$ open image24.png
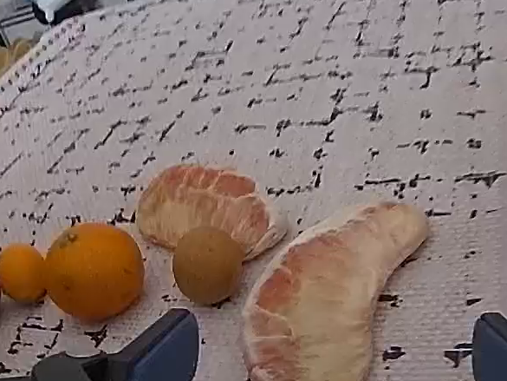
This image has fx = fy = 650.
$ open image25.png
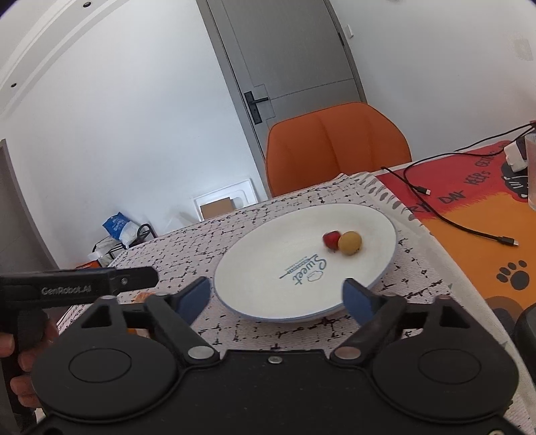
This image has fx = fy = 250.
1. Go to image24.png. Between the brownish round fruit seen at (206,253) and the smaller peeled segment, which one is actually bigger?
smaller peeled segment
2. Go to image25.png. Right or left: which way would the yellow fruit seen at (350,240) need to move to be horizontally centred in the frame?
left
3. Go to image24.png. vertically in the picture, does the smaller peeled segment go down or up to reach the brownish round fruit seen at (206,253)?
up
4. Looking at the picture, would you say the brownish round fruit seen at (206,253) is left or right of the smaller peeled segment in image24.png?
left
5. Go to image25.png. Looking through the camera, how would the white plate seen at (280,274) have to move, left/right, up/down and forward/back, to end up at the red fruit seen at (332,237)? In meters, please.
right: 0.060, then up: 0.043, then back: 0.005
